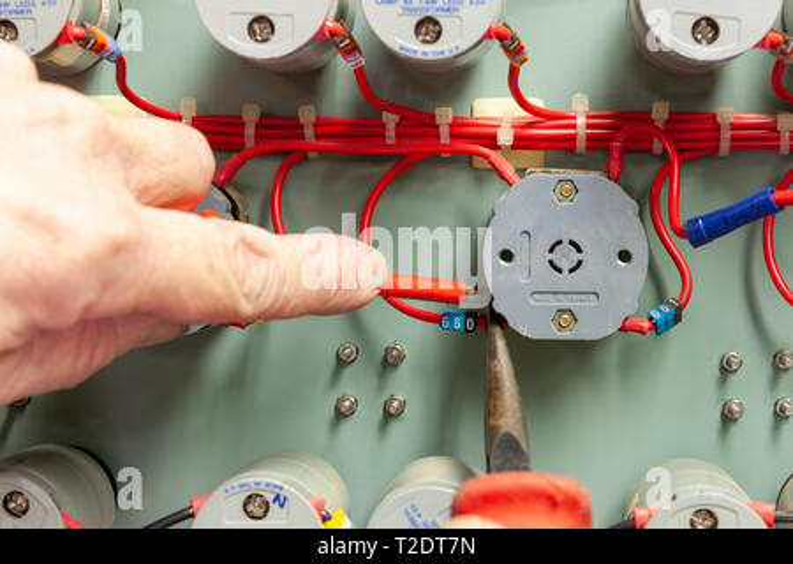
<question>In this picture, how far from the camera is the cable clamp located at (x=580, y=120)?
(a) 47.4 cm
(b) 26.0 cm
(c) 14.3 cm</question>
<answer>(b)</answer>
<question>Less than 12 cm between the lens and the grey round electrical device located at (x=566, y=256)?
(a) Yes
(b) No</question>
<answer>(b)</answer>
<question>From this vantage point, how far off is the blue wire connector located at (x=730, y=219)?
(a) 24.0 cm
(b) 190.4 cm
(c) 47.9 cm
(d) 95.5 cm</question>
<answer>(a)</answer>
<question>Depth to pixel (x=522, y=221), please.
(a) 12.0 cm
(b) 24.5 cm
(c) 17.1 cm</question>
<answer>(b)</answer>
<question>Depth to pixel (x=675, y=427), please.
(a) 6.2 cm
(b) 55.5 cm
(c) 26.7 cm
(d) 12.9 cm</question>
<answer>(c)</answer>
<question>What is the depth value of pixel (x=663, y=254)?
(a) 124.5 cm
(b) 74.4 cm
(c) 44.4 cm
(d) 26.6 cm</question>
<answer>(d)</answer>
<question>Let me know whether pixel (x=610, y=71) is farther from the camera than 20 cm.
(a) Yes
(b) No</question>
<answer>(a)</answer>
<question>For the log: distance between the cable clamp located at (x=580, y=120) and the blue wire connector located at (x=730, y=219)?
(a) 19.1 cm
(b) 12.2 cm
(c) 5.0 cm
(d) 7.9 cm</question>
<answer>(c)</answer>
